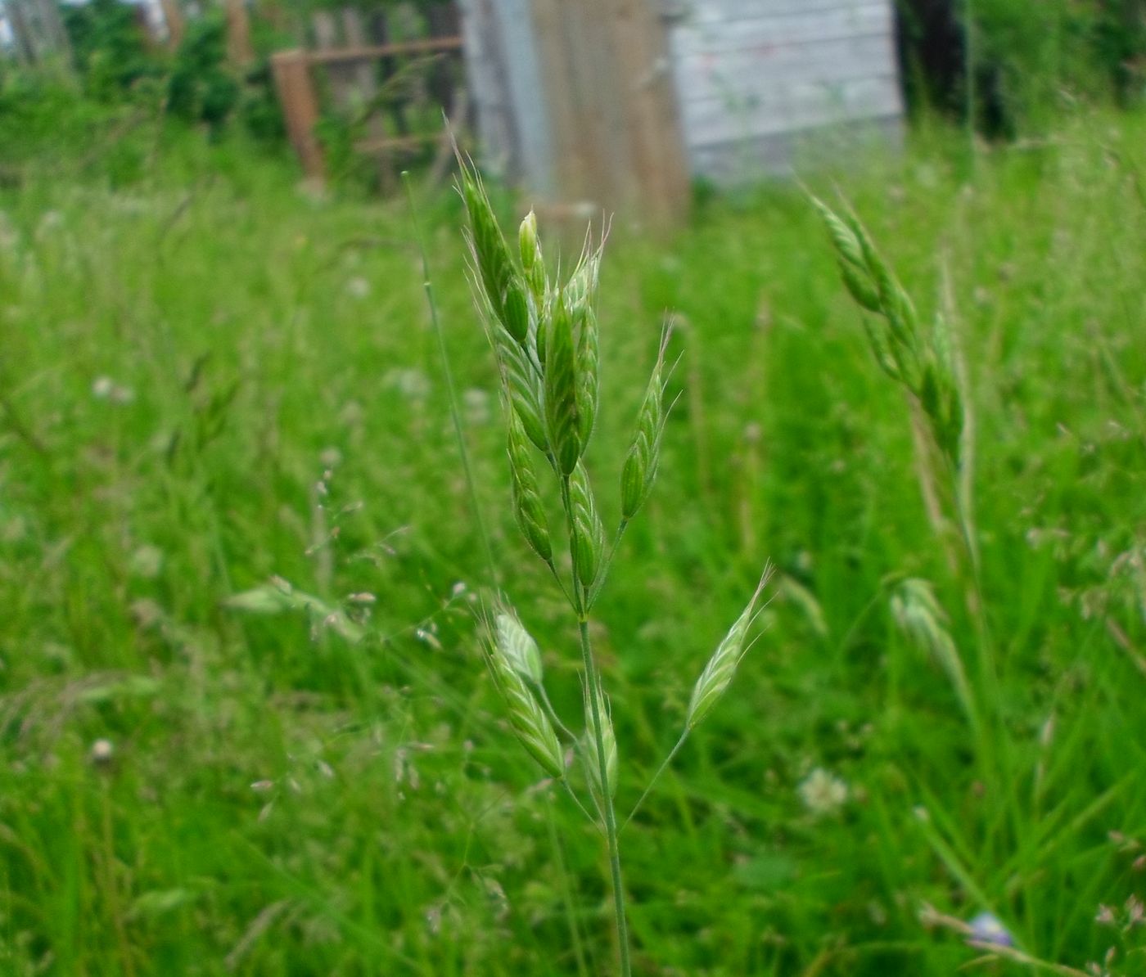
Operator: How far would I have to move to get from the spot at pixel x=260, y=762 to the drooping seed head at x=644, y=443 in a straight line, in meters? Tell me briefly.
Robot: It's about 0.126 meters.
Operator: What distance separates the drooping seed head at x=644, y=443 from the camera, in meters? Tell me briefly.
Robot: 0.206 meters, roughly.
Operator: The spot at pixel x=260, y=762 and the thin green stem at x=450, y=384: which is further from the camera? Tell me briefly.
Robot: The spot at pixel x=260, y=762 is further away.
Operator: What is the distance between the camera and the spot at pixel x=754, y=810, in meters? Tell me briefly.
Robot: Maybe 0.314 meters.
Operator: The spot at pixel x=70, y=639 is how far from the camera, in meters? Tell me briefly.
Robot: That's 0.338 meters.
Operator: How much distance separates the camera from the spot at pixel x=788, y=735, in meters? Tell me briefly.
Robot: Estimated at 0.338 meters.
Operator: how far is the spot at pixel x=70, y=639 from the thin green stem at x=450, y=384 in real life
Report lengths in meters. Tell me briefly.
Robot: The distance is about 0.128 meters.
